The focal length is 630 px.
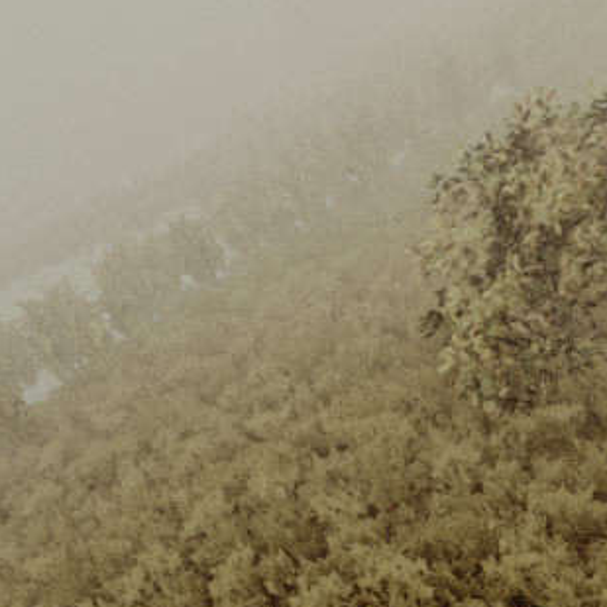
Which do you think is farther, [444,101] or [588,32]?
[588,32]

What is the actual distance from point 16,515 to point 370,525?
5.70 metres

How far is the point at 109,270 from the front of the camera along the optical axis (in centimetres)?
1561

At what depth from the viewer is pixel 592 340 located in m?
6.74

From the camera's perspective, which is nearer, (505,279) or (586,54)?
(505,279)

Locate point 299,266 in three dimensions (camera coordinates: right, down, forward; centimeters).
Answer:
(-13, -62, 1257)

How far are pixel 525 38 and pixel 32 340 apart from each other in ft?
50.4

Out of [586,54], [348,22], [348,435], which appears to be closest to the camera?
[348,435]

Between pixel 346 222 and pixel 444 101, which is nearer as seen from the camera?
pixel 346 222

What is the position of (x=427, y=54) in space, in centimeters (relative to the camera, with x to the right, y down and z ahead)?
(417, -842, 2458)

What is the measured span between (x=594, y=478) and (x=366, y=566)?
2066mm

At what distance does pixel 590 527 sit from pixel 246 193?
1311cm

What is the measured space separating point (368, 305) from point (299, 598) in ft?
18.2

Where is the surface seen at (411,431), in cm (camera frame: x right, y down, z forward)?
(111, 138, 659)

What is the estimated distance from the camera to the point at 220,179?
1157 inches

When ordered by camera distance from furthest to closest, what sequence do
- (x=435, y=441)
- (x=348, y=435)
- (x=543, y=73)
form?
(x=543, y=73), (x=348, y=435), (x=435, y=441)

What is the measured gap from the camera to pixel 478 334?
6.07 metres

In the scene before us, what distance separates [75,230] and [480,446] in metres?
28.6

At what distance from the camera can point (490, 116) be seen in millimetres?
16911

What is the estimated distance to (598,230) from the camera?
599 cm

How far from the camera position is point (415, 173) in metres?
15.1

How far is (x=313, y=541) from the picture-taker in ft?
19.1
